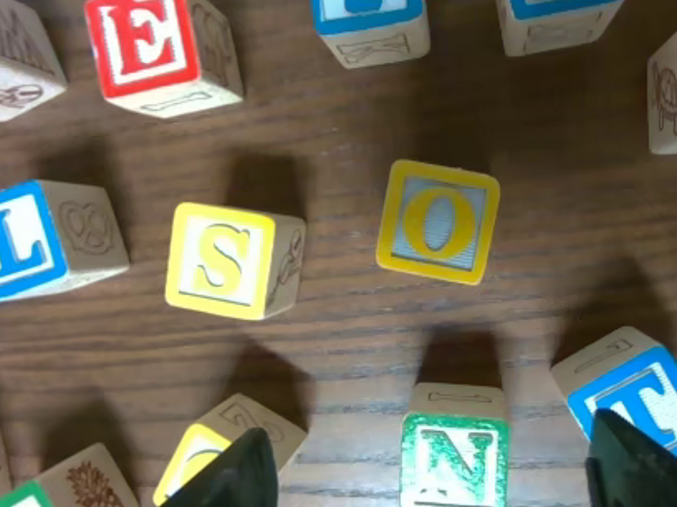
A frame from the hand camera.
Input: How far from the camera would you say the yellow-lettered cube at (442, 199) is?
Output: 14.4 cm
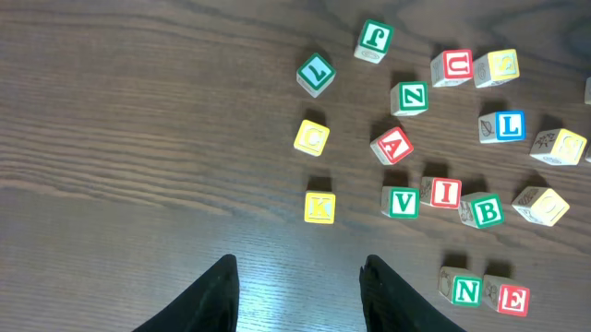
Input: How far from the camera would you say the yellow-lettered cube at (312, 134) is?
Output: 30.8 cm
